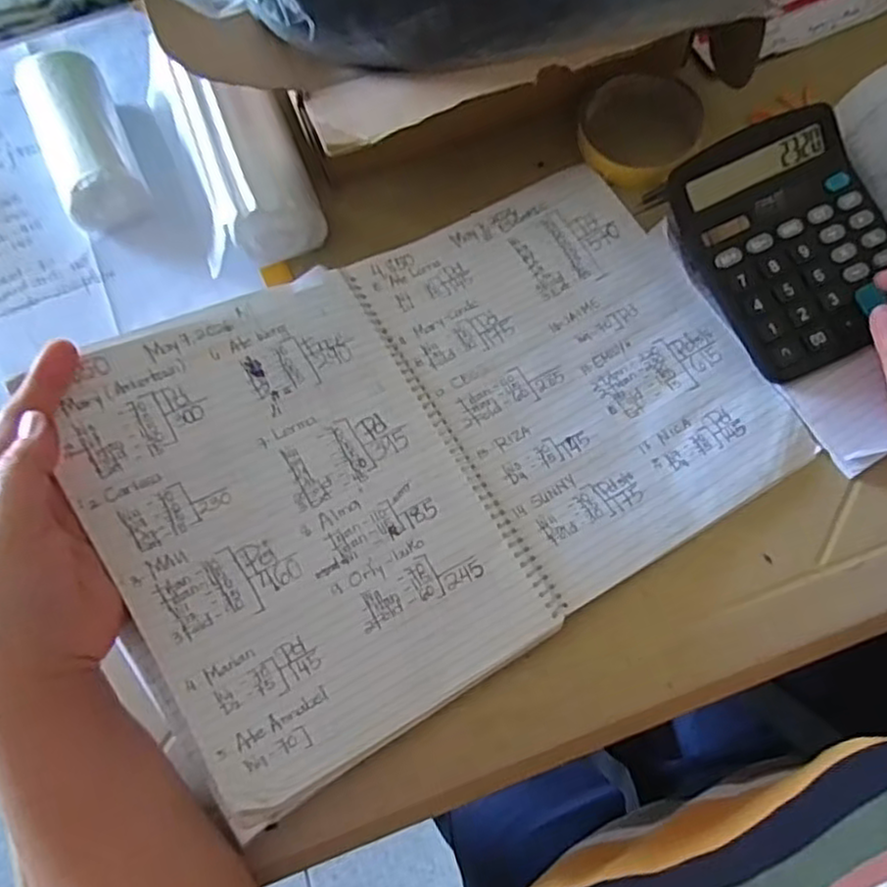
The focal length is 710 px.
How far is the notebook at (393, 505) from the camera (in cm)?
39.0
